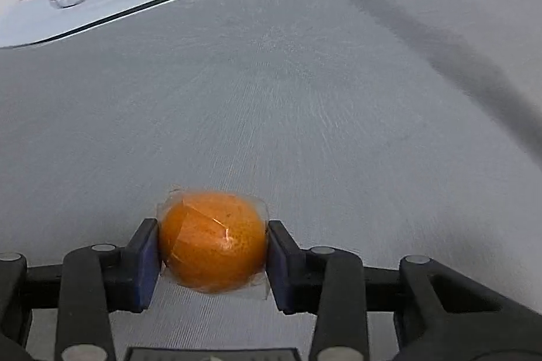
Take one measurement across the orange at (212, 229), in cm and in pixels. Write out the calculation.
Physical size ≈ 3.2 cm
Endpoints: (212, 191), (212, 292)
Size in the image = 292 - 191 = 101 px
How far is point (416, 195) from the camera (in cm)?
27.6
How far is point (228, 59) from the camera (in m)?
0.331
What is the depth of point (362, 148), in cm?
29.5
